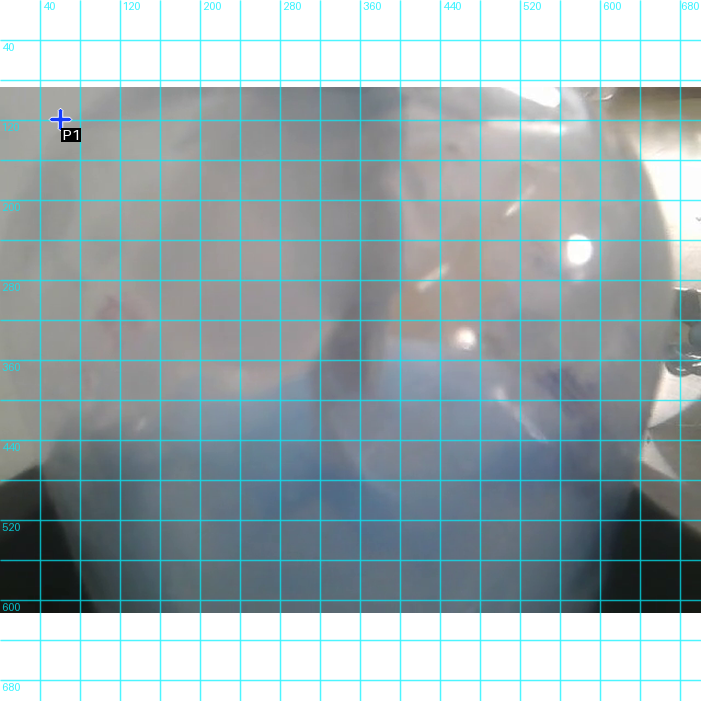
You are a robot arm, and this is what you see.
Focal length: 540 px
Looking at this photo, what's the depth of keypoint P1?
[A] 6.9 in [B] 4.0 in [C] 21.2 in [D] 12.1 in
[D]
